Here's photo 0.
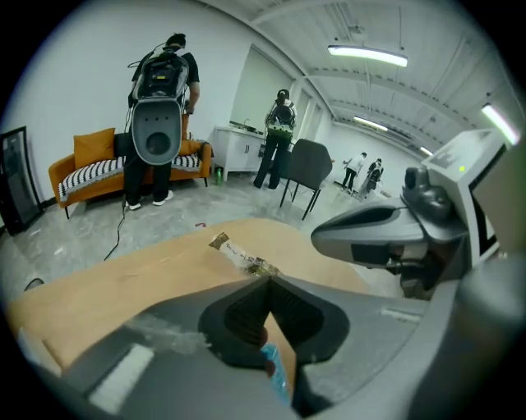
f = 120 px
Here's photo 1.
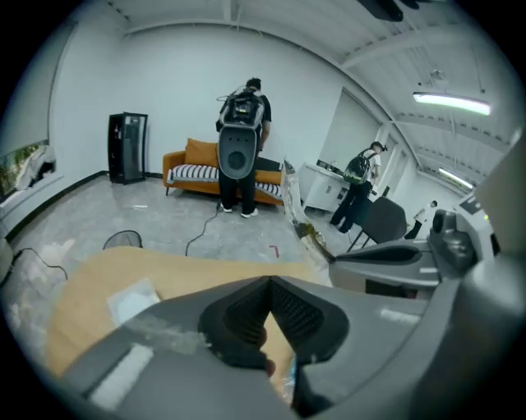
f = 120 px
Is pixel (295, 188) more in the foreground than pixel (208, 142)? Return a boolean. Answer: true
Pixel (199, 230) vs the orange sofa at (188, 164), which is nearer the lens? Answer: pixel (199, 230)
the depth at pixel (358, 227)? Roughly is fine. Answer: about 236 cm
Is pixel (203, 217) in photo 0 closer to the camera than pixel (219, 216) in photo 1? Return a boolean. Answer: true
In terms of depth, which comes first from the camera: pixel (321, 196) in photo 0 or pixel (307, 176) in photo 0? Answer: pixel (307, 176) in photo 0
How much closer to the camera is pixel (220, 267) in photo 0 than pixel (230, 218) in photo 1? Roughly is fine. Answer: 113 cm
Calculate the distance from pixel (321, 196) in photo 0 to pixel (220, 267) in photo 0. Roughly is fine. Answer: about 261 cm
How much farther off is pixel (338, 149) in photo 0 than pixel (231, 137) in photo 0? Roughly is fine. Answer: about 268 cm
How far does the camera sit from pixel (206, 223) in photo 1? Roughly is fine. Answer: about 117 cm
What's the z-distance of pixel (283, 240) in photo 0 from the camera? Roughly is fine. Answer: about 34 cm
